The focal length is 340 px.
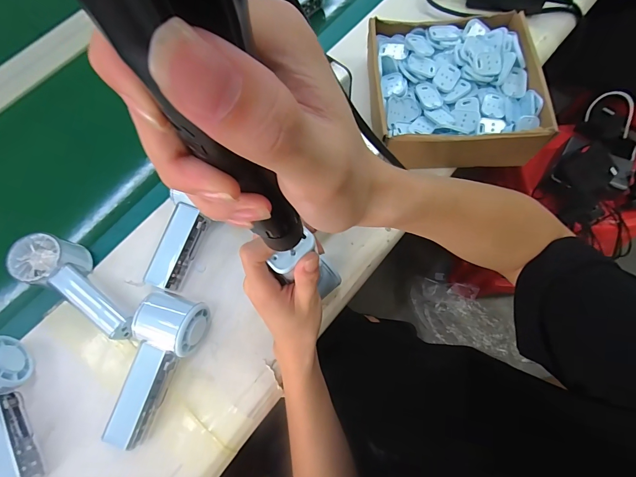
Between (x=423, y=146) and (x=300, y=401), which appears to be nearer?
(x=300, y=401)

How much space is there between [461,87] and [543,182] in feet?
1.24

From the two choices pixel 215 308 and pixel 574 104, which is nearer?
pixel 215 308

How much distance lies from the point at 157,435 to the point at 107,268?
20.4 cm

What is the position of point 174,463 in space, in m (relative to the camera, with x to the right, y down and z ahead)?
(-0.144, 0.226, 0.338)

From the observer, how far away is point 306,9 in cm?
54.3

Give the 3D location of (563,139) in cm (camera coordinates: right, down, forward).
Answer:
(53.4, -21.6, 72.0)

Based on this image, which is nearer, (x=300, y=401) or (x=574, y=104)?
(x=300, y=401)

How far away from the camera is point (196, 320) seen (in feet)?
1.16

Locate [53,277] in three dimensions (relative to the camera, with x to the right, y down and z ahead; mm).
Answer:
(-286, 42, 371)

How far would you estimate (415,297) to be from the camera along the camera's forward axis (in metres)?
1.07

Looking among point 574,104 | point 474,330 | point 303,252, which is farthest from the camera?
point 474,330

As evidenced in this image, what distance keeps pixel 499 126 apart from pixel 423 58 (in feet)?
0.44

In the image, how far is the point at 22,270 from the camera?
36.5 centimetres

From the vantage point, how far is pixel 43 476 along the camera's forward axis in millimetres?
340

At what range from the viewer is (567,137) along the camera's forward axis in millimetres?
713

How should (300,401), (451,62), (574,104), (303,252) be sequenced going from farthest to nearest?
(574,104), (451,62), (300,401), (303,252)

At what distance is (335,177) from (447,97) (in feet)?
1.32

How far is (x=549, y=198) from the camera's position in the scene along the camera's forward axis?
699 millimetres

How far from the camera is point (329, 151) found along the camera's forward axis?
0.10 m

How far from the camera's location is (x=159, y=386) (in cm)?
34.6

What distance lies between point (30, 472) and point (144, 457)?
0.10 m

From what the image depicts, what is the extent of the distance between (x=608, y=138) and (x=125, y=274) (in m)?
0.95
